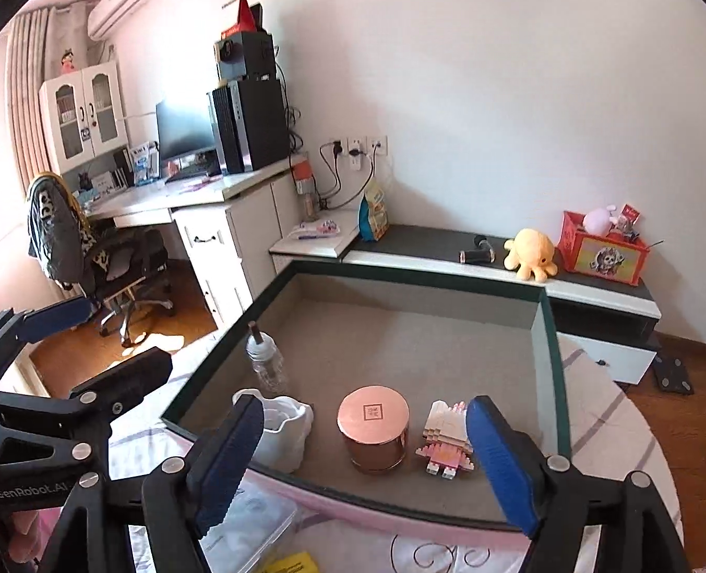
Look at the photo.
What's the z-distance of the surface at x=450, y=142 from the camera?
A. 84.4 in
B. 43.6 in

B. 43.6 in

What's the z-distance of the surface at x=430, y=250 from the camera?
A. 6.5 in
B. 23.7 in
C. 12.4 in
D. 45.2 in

D. 45.2 in

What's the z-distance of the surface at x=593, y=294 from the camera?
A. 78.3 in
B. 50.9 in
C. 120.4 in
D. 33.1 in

D. 33.1 in

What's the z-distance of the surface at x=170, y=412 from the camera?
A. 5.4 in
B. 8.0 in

B. 8.0 in

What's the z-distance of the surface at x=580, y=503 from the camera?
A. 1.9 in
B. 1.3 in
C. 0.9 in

A. 1.9 in

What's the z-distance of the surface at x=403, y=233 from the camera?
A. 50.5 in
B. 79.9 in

A. 50.5 in

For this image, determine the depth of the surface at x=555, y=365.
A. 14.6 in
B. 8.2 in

B. 8.2 in

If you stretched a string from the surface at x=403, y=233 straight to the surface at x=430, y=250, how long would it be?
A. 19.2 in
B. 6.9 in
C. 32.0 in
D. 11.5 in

B. 6.9 in

